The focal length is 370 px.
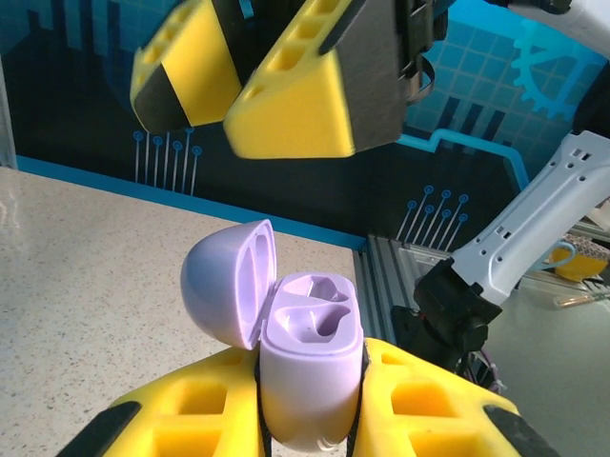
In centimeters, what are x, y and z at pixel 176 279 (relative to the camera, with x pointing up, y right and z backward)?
(-7.3, -18.1, -52.3)

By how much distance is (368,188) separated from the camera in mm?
717

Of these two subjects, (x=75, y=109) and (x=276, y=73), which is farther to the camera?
(x=75, y=109)

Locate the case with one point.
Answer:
(310, 333)

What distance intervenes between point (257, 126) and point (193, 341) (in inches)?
15.18

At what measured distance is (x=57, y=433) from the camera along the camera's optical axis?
324 mm

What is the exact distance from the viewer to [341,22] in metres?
0.110

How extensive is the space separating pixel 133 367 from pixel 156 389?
383mm

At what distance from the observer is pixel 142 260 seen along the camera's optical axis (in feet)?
1.764

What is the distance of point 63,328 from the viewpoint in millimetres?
412

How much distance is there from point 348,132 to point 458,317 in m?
0.348

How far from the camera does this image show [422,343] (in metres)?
0.466

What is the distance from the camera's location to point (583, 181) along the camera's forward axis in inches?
14.15

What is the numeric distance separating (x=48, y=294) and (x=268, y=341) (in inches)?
19.29

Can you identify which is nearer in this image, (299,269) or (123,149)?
(299,269)

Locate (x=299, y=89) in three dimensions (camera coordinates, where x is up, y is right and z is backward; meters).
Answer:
(0.041, -0.002, -0.109)

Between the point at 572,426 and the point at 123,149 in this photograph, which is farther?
the point at 123,149

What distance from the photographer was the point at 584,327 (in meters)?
0.681
